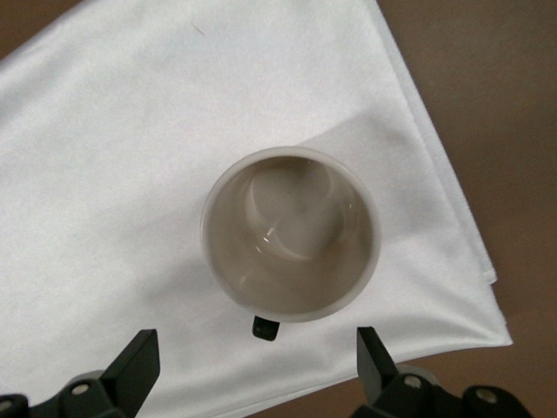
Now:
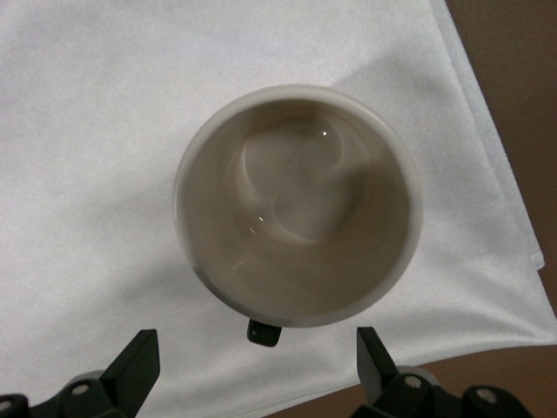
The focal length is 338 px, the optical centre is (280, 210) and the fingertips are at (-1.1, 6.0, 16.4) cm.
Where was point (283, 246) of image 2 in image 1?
[282, 261]
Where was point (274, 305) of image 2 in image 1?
[274, 304]
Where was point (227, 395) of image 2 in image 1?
[233, 389]
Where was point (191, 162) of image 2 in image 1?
[215, 196]
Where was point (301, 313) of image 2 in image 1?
[294, 310]
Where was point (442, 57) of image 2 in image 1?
[406, 116]
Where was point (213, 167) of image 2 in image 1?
[228, 198]
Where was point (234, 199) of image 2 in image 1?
[244, 223]
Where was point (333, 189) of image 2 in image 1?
[323, 216]
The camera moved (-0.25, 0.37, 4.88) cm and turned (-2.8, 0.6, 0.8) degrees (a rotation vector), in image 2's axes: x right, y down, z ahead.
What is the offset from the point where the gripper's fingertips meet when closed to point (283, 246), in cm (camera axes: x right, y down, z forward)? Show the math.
Same point in image 1: (282, 261)
Lens distortion: small
Without the rotation = (282, 261) rotated by (2.8, -0.6, -0.8) degrees = (279, 244)
Parallax in x = 279 - 283 = -4 px, too small to triangulate
Depth ≈ 20.9 cm
Right of the camera = (x - centre x) * depth / focal length = (283 - 280) * 20.9 / 338 = 0.2 cm
Down from the camera = (y - centre y) * depth / focal length = (246 - 210) * 20.9 / 338 = 2.2 cm
Offset = (right, down, depth) - fingertips = (0.2, 2.2, 20.9) - (-1.1, 6.0, 16.4) = (1.3, -3.8, 4.5) cm
Between the fingers? no
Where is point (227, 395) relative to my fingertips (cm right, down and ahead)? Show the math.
Same point in image 1: (233, 389)
Lens distortion: small
Without the rotation = (233, 389) rotated by (2.8, -0.6, -0.8) degrees = (233, 369)
Parallax in y = 369 - 395 = -26 px
Pixels from centre = 369 - 210 = 159 px
Depth = (focal length * move down - pixels from centre * move ahead) / parallax = (338 * 0.37 - 159 * 4.88) / (-26) = (125.06 - 775.92) / (-26) = -650.86 / (-26) = 25.0 cm
Right of the camera ≈ -4.0 cm
Down from the camera ≈ 13.9 cm
Offset = (right, down, depth) - fingertips = (-4.0, 13.9, 25.0) - (-1.1, 6.0, 16.4) = (-2.9, 7.9, 8.6) cm
Between the fingers? no
